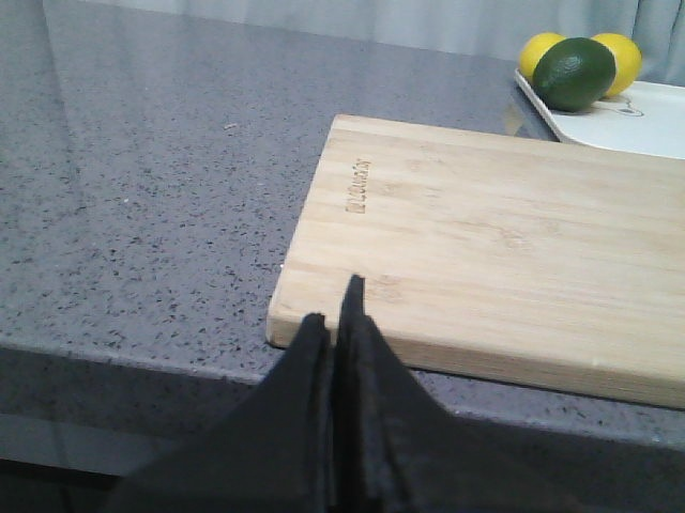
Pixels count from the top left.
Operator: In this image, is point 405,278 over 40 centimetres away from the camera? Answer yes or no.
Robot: no
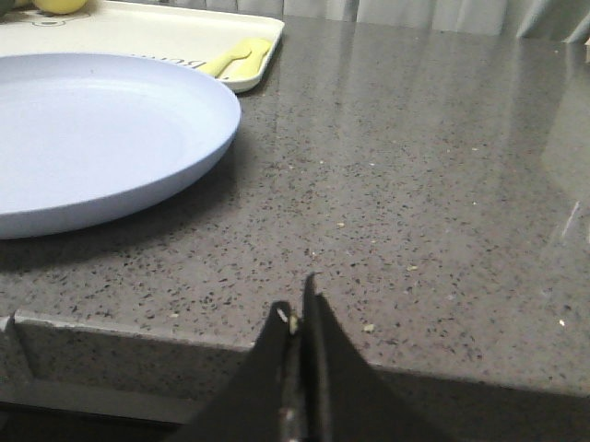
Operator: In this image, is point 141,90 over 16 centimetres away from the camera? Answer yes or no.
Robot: yes
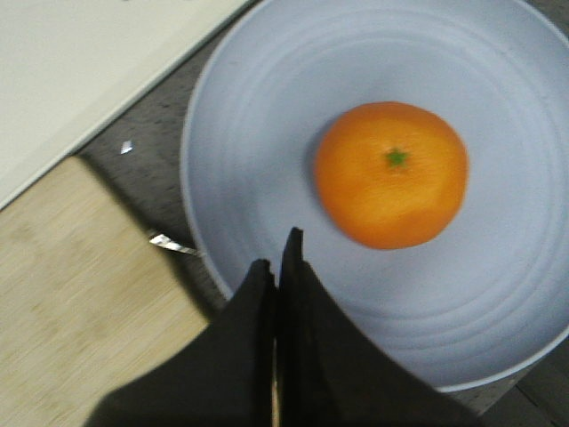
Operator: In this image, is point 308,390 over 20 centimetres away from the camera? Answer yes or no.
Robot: no
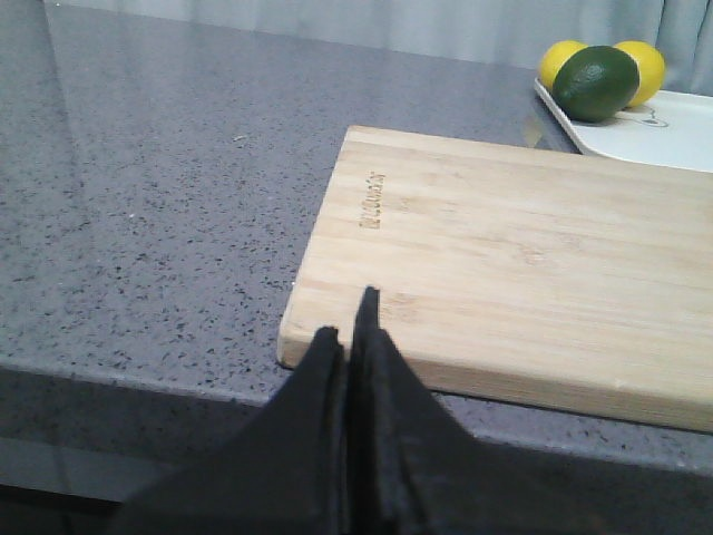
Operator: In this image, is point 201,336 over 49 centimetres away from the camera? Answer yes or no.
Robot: no
